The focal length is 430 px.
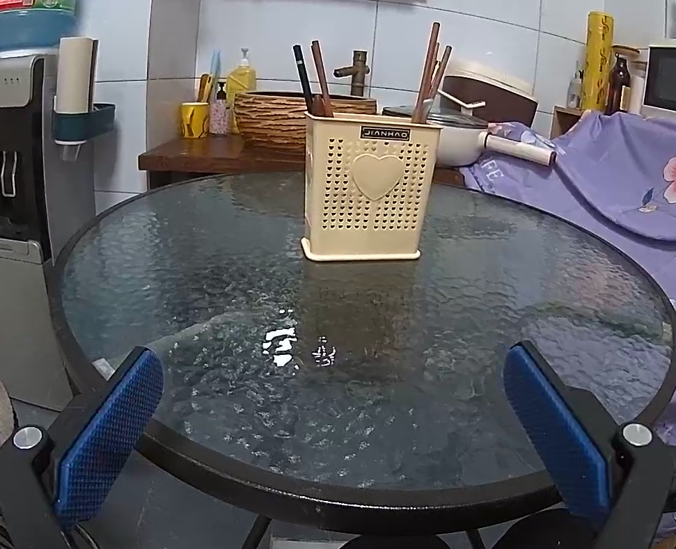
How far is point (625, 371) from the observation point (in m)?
0.304

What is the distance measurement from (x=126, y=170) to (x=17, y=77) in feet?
1.362

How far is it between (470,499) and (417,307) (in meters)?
0.218

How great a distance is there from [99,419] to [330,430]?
18.6 centimetres

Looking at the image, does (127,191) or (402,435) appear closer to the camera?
(402,435)

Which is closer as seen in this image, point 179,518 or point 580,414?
point 580,414

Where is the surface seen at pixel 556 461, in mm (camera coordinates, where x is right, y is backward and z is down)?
(49, -81, 44)

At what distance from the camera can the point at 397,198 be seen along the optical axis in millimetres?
456

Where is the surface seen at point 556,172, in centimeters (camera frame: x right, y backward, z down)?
(52.7, -91.1, -23.1)

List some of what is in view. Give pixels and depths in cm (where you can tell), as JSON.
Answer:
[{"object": "woven basin", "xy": [297, 119]}, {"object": "white pot", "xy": [464, 147], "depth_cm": 96.7}, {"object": "water dispenser", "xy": [1, 209]}, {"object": "round glass table", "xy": [210, 383]}, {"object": "cream perforated utensil holder", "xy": [368, 186], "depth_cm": 44.1}]

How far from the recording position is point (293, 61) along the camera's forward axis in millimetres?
1264

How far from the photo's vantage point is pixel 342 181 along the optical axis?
0.434 m

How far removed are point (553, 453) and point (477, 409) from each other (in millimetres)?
200

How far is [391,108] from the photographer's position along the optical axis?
3.378 feet

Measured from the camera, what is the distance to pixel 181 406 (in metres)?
0.251

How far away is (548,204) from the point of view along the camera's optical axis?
0.903m

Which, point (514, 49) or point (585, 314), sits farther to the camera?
point (514, 49)

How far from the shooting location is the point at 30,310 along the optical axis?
853 millimetres
